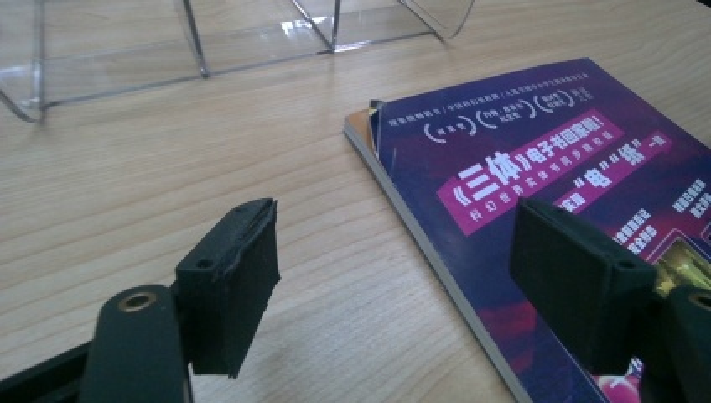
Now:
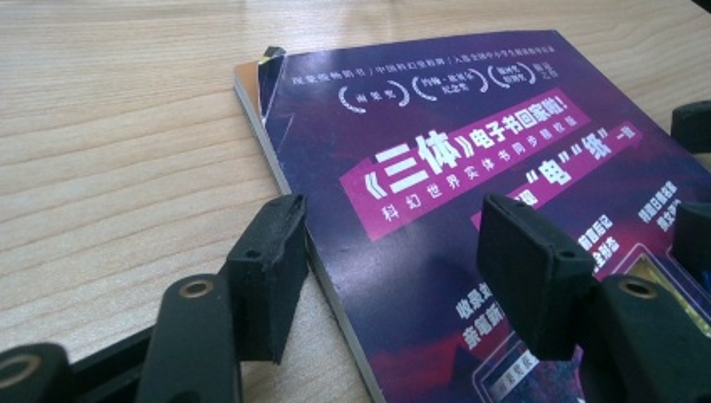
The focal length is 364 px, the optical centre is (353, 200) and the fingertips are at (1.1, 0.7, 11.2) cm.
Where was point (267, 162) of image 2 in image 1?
[379, 184]
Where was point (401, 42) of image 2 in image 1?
[463, 84]
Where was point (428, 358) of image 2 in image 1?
[518, 312]
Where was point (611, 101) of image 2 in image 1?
[641, 115]
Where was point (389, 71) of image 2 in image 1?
[458, 108]
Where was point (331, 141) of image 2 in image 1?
[425, 166]
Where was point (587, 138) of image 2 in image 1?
[623, 148]
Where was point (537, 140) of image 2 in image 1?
[580, 153]
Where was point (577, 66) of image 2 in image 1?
[609, 87]
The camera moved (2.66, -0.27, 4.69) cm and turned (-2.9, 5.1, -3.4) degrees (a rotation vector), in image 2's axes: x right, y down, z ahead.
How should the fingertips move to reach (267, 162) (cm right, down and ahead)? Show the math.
In image 1: (379, 184)
Lens distortion: small
Without the rotation = (379, 184) rotated by (2.9, -5.1, 3.4) degrees = (348, 166)
Parallax in x = 348 − 267 = 81 px
Pixels from centre = 348 − 353 = -5 px
Depth = (focal length × move right − pixels from centre × move ahead) ÷ parallax = (364 × 2.66 − (-5) × 4.69) ÷ 81 = (968.24 − (-23.45)) ÷ 81 = 991.69 ÷ 81 = 12.2 cm
Right of the camera = (x − centre x) × depth ÷ focal length = (267 − 353) × 12.2 ÷ 364 = -2.9 cm
Down from the camera = (y − centre y) × depth ÷ focal length = (162 − 200) × 12.2 ÷ 364 = -1.3 cm
From the fingertips = (right, down, depth) − fingertips = (-2.9, -1.3, 12.2) − (1.1, 0.7, 11.2) = (-4.0, -2.0, 1.0) cm
Would the fingertips close on that exact spot? no
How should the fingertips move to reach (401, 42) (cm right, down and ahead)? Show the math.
In image 1: (463, 84)
Lens distortion: small
Without the rotation = (463, 84) rotated by (2.9, -5.1, 3.4) degrees = (437, 72)
Parallax in x = 437 − 401 = 36 px
Pixels from centre = 437 − 353 = 84 px
Depth = (focal length × move right − pixels from centre × move ahead) ÷ parallax = (364 × 2.66 − 84 × 4.69) ÷ 36 = (968.24 − 393.96) ÷ 36 = 574.28 ÷ 36 = 16.0 cm
Right of the camera = (x − centre x) × depth ÷ focal length = (401 − 353) × 16.0 ÷ 364 = 2.1 cm
Down from the camera = (y − centre y) × depth ÷ focal length = (42 − 200) × 16.0 ÷ 364 = -6.9 cm
From the fingertips = (right, down, depth) − fingertips = (2.1, -6.9, 16.0) − (1.1, 0.7, 11.2) = (1.0, -7.6, 4.8) cm
Would the fingertips close on that exact spot? no
